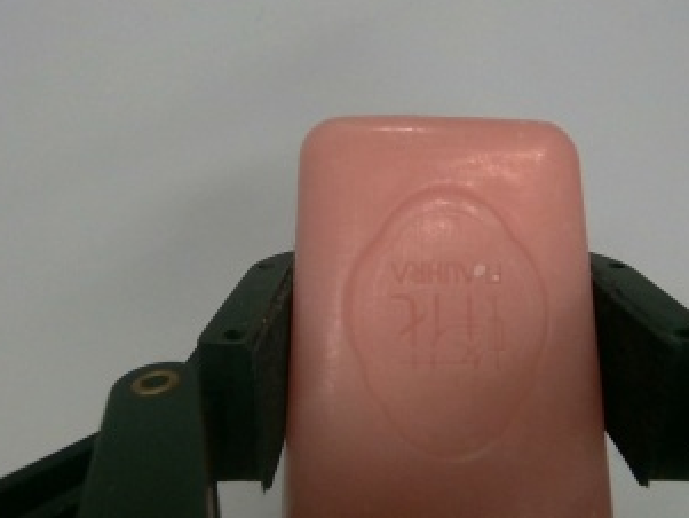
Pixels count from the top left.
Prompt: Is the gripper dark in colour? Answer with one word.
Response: Yes

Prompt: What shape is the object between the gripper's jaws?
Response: Rectangular with rounded corners

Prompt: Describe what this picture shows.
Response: A pink bar of soap with an embossed design is held between the dark jaws of a gripper against a plain pale grey background.

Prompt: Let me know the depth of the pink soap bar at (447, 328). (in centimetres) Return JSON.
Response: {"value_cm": 7.7}

